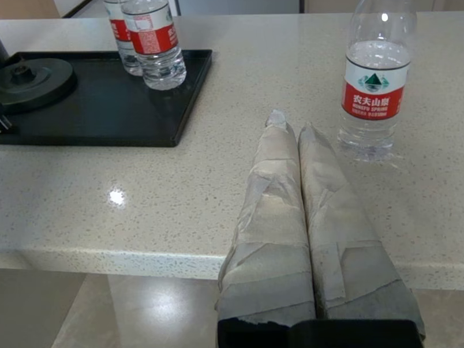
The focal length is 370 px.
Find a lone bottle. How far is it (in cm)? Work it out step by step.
Position in the image: (377, 63)
Endpoints: (346, 52), (410, 61)
Size in pixels = sqrt((410 - 346)^2 + (61 - 52)^2) = 65 px
Physical size: about 5.9 cm
Depth = focal length * physical size / size in pixels = 370 * 5.9 / 65 = 33.6 cm
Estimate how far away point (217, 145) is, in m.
0.453
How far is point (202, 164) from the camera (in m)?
0.427
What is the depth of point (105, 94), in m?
0.548
